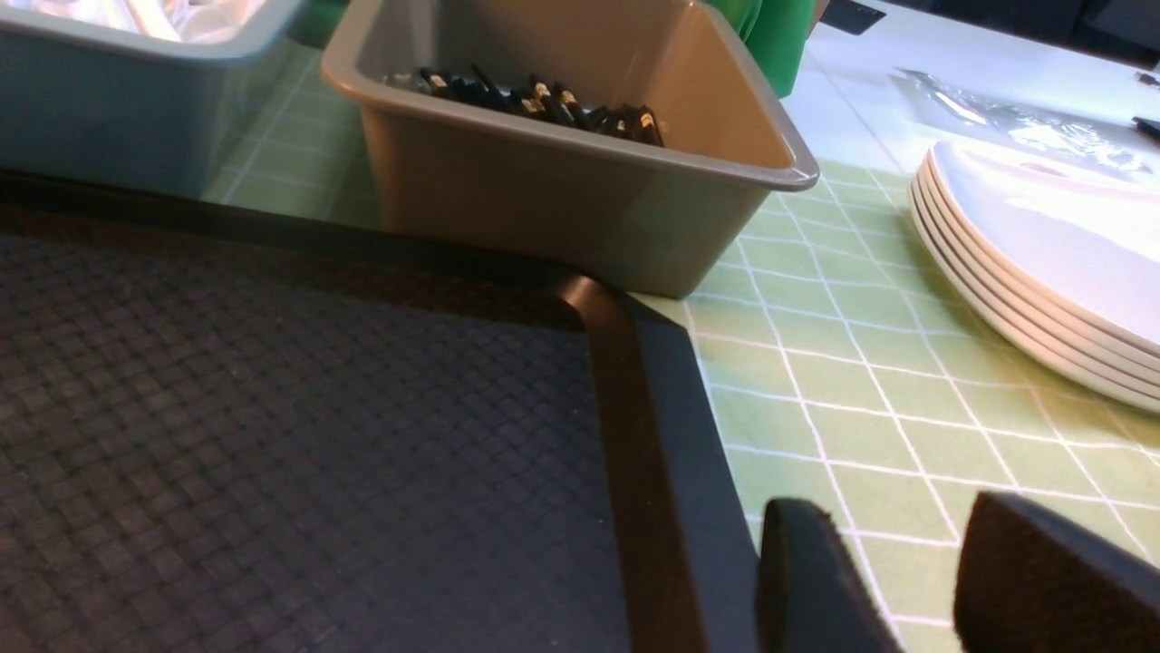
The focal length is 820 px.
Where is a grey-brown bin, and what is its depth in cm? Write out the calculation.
Pixel: (562, 209)
Endpoints: (368, 149), (807, 149)
Apparent span = 807 − 368 = 439 px
Actual span ≈ 20.6 cm
Depth = focal length × actual span / apparent span = 820 × 20.6 / 439 = 38.5 cm
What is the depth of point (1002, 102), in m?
0.935
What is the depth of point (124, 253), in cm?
34.4
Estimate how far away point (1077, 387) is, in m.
0.461
